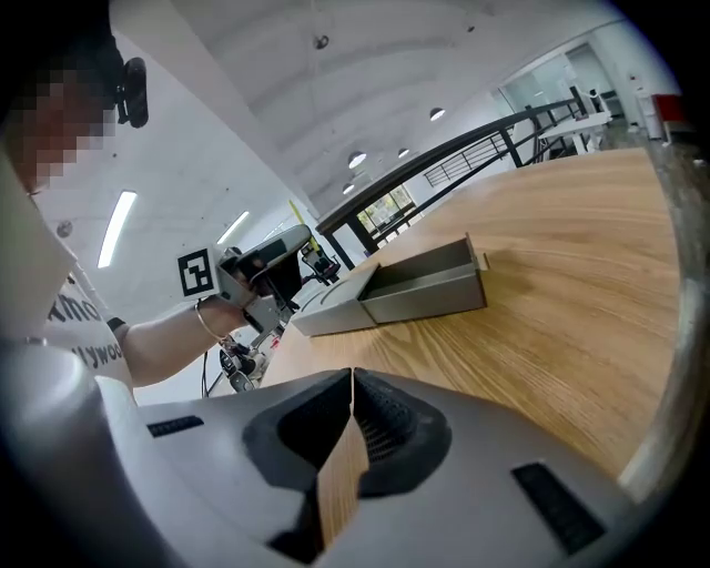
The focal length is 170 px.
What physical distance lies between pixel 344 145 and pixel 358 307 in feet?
18.869

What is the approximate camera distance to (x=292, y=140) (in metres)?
3.009

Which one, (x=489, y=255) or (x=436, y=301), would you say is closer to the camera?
(x=436, y=301)

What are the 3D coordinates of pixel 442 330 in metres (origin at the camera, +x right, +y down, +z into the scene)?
(0.109, 0.053, 0.188)

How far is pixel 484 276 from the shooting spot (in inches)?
8.05

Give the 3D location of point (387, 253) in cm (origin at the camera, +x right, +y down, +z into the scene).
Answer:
(12.8, -12.5, 61.2)

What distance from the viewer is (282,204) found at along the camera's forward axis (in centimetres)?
460.9

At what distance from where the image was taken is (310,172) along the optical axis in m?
4.397

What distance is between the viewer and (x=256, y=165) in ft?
10.502

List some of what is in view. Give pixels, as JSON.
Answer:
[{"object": "box", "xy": [427, 285]}]

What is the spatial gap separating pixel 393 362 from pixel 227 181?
15.798ft

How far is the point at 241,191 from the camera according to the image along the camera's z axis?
3.585 metres

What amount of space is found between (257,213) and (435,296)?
5.659 m

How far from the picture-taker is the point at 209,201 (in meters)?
3.034

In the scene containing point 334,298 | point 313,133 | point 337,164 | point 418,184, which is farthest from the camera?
point 418,184

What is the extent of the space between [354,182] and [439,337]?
7.253 metres

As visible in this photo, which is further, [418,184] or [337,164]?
[418,184]

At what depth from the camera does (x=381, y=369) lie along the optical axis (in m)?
0.199
